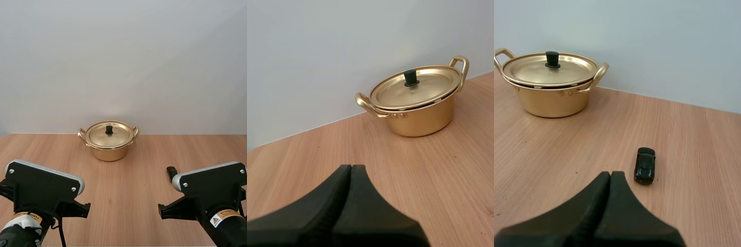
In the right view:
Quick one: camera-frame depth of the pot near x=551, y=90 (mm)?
327
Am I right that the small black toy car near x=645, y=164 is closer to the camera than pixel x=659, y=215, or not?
No
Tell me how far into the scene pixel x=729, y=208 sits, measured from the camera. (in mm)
244
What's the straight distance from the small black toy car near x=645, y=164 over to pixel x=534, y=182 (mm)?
145
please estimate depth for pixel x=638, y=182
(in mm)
269
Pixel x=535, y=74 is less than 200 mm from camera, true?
No
